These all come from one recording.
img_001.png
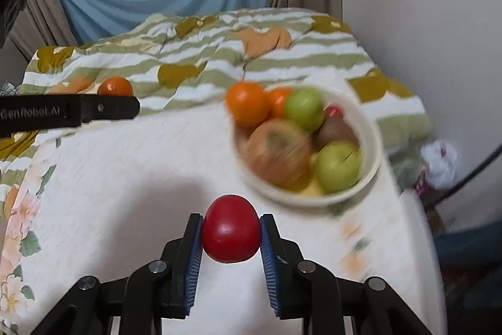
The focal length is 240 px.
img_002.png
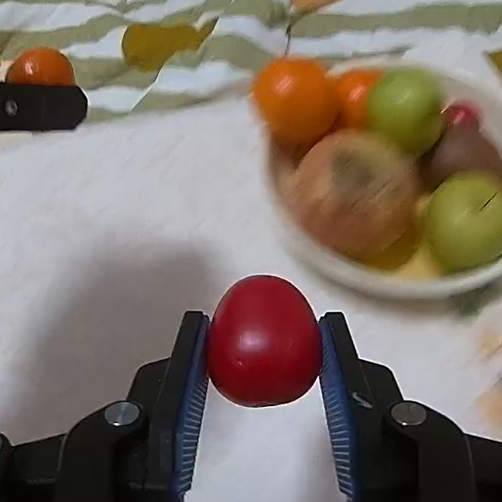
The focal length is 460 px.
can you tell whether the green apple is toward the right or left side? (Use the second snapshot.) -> Right
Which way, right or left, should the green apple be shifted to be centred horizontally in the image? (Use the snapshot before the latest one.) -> Left
